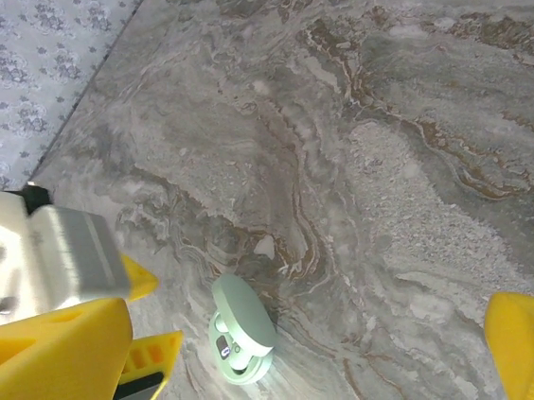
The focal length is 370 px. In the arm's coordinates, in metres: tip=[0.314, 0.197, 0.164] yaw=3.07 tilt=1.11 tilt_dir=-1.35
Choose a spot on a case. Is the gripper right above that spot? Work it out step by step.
Case: at (241, 332)
Where the gripper would land: (444, 366)
Gap right in the picture ~ -0.105 m
Gap up in the picture ~ 0.022 m
Picture right, in the arm's axes = (cos(yaw), sin(yaw)) = (cos(3.07), sin(3.07)) = (-0.997, 0.072)
Picture up, in the arm's axes = (-sin(yaw), cos(yaw)) = (-0.072, -0.997)
Move = gap right * picture right + gap up * picture up = -0.105 * (-0.997, 0.072) + 0.022 * (-0.072, -0.997) = (0.103, -0.029) m
New position = tip + move = (0.314, 0.197) + (0.103, -0.029) = (0.417, 0.168) m
Distance to move = sqrt(0.103**2 + (-0.029)**2) = 0.107 m
Lined up (within 0.02 m)? 0.107 >= 0.02, so no
